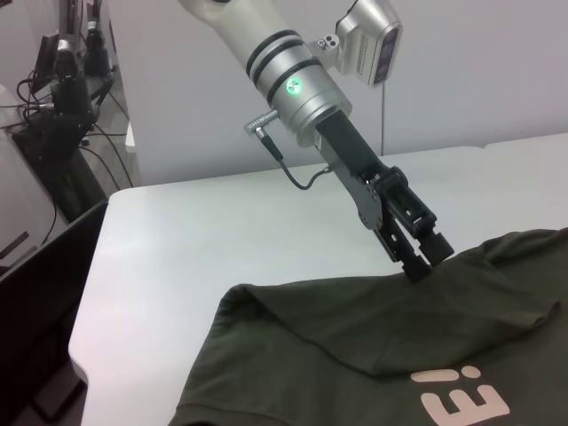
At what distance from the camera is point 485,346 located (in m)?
0.436

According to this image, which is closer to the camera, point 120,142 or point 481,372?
point 481,372

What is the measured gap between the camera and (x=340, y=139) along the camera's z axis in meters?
0.459

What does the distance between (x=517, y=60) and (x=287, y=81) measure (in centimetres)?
57.1

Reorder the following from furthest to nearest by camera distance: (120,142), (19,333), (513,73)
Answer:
(120,142) > (513,73) > (19,333)

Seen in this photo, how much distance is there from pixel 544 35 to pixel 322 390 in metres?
0.737

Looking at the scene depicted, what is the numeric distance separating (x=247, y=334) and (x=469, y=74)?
2.029ft

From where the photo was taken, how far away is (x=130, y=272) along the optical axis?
0.603m

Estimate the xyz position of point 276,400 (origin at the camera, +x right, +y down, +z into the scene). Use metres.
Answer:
(-0.009, 0.135, 0.394)

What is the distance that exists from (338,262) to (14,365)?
1.376 ft

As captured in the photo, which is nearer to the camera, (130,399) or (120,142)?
(130,399)

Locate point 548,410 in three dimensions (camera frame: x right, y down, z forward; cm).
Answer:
(17.7, 13.3, 36.9)

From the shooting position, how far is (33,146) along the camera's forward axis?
1729mm

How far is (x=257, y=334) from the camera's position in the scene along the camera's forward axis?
0.469 metres

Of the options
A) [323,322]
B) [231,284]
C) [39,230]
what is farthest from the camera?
[39,230]

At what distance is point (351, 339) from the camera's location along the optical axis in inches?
17.81

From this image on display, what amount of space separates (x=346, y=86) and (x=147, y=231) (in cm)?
38.8

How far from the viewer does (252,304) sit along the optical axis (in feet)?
1.668

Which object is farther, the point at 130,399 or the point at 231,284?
the point at 231,284

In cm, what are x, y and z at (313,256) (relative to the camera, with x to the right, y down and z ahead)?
(2.7, 4.5, 59.9)

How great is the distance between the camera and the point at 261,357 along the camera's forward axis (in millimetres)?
440

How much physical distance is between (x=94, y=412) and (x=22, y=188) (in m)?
1.536

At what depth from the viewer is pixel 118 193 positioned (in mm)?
820
